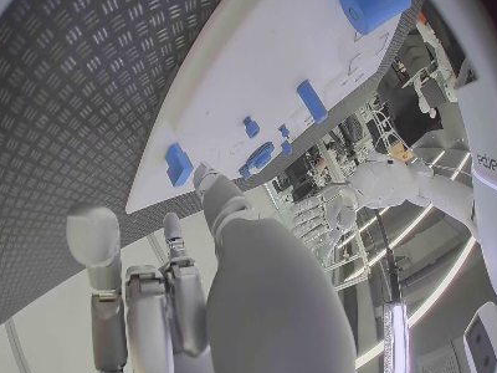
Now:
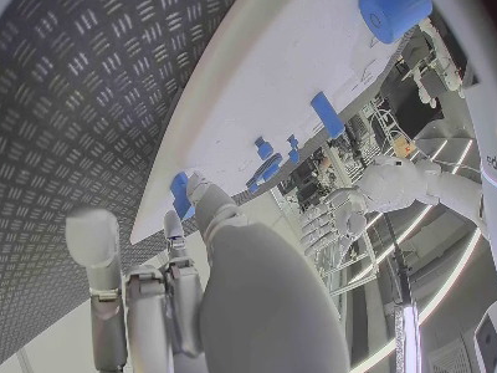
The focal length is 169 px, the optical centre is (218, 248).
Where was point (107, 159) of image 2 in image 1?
[93, 122]
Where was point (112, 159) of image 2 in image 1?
[98, 123]
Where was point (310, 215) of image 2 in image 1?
[301, 207]
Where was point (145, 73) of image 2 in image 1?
[129, 45]
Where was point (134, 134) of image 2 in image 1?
[119, 100]
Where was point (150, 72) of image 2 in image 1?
[134, 45]
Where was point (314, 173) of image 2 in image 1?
[310, 172]
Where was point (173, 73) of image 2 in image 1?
[154, 47]
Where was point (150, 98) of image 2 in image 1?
[133, 68]
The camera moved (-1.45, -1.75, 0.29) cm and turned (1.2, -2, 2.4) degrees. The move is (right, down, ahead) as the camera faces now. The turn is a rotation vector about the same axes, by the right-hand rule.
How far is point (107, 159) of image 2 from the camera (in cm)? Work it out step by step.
Same point in image 1: (93, 122)
Lens distortion: too large to triangulate
Depth ≈ 7.6 cm
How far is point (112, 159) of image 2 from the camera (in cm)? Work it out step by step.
Same point in image 1: (98, 123)
Lens distortion: too large to triangulate
Depth ≈ 7.9 cm
